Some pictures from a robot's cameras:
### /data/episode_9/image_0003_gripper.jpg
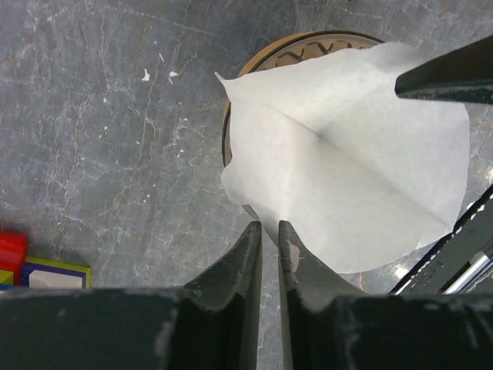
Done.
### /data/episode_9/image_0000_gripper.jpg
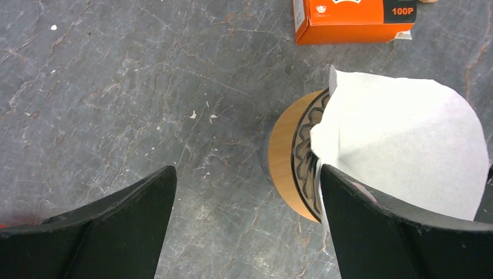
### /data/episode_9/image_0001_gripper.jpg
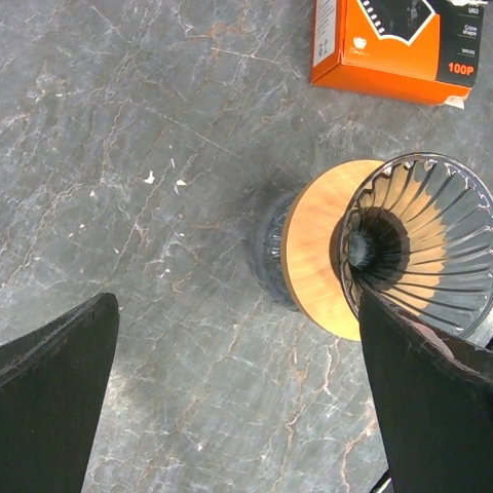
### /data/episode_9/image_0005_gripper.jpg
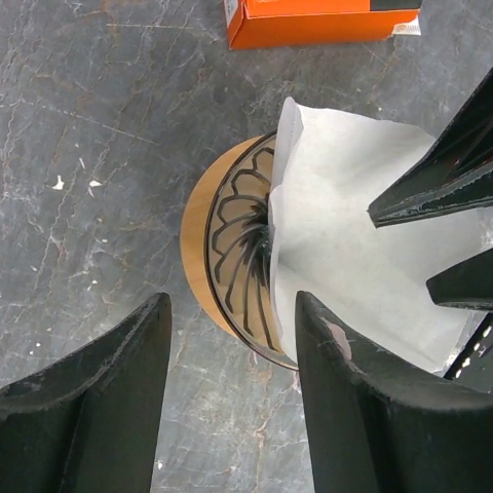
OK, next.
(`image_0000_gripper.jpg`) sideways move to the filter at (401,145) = 0.089m to the right.
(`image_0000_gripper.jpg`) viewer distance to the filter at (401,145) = 0.144m.
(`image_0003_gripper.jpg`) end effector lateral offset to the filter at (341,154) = 0.038m to the right.
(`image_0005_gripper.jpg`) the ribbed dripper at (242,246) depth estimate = 0.182m.
